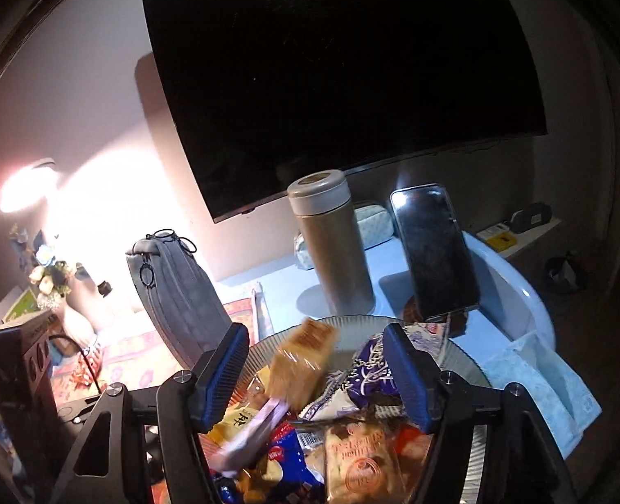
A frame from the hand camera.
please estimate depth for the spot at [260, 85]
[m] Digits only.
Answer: 0.321
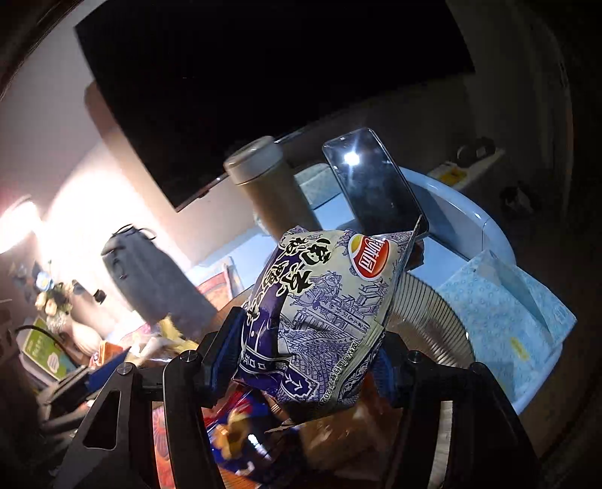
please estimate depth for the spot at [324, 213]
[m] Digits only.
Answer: 0.452
